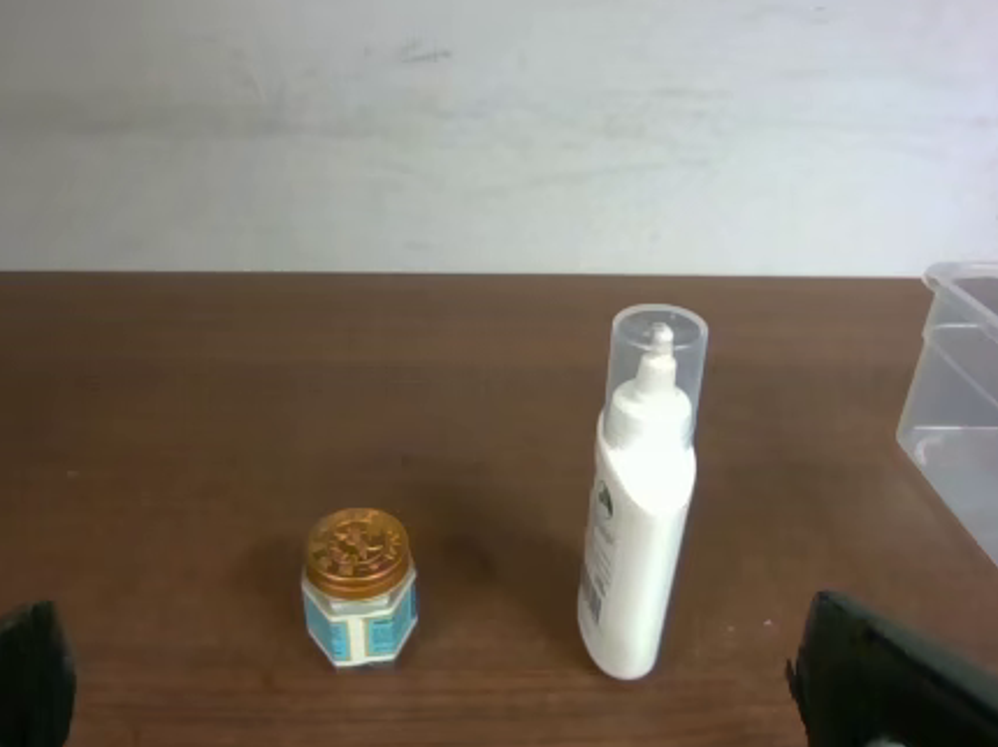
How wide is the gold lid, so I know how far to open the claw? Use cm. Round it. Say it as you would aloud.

Four centimetres

